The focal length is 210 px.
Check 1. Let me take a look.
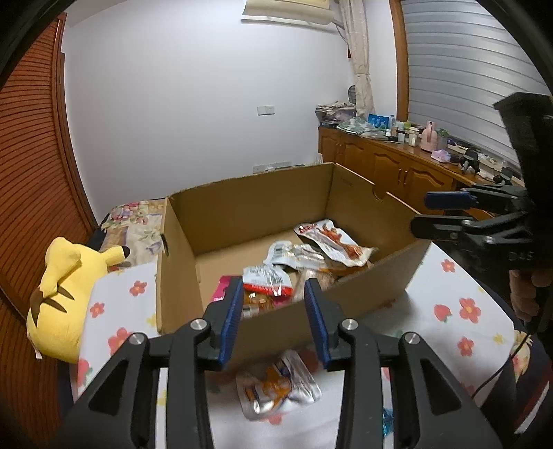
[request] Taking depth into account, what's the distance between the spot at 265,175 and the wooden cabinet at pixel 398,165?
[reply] 1.35 m
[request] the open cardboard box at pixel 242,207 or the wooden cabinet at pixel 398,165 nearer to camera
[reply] the open cardboard box
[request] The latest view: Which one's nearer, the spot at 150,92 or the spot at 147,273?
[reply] the spot at 147,273
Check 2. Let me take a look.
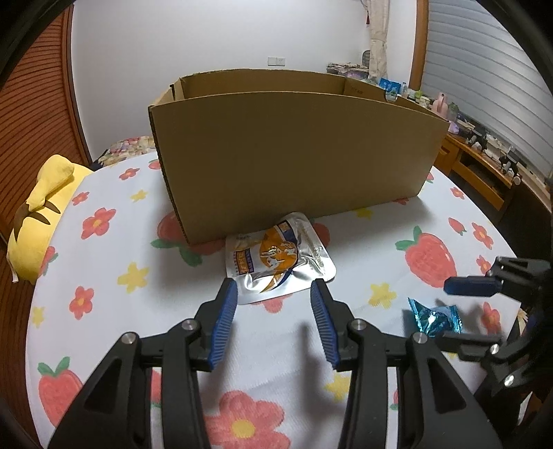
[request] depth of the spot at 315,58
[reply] 1.58 m
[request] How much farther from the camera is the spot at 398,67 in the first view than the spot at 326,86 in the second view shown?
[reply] 0.90 m
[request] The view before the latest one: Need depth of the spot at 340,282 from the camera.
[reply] 0.15 m
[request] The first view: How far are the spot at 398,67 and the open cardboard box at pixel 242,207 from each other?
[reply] 1.99 m
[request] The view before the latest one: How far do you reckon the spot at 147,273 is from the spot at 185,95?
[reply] 1.78 m
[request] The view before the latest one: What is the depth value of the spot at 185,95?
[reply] 1.46 m
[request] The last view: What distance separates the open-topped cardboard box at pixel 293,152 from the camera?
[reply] 0.14 m
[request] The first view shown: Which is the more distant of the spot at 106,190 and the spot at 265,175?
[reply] the spot at 106,190
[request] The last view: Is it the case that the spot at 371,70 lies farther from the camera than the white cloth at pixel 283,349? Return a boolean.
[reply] true
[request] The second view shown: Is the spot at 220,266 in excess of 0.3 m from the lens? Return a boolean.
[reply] false
